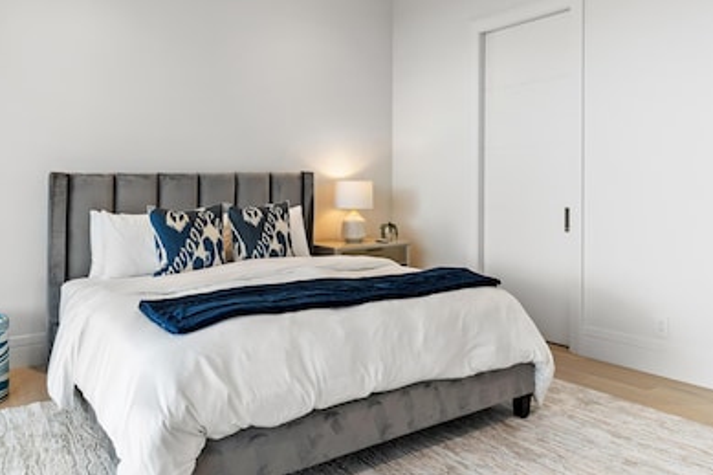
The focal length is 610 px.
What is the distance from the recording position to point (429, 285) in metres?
2.88

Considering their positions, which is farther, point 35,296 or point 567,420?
point 35,296

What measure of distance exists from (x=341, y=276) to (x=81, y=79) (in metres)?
2.14

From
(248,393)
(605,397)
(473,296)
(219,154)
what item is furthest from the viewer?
(219,154)

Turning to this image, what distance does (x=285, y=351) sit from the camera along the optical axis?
2.20 metres

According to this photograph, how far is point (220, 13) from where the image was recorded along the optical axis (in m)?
4.33

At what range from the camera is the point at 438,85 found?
5033mm

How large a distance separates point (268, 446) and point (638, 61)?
10.2 feet

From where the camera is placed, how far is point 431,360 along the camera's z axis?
2609 mm

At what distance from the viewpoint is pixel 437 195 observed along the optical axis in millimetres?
5114

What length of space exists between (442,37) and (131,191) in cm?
277

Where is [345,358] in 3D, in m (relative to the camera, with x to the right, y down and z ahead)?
(-0.05, 0.45, 2.34)

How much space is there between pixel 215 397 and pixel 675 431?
7.11ft

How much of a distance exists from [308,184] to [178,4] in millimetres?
1625

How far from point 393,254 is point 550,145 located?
4.60 feet

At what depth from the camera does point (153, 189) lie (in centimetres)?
390

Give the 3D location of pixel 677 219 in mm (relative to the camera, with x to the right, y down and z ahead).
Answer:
(1779, -115, 3684)

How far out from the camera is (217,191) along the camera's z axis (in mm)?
4191

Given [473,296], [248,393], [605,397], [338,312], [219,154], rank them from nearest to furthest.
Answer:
[248,393] → [338,312] → [473,296] → [605,397] → [219,154]

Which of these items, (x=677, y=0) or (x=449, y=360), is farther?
(x=677, y=0)

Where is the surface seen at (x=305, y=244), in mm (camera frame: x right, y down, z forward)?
(-366, 46, 4238)

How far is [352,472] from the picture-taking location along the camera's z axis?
2.50 m

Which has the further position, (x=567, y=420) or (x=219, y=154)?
(x=219, y=154)
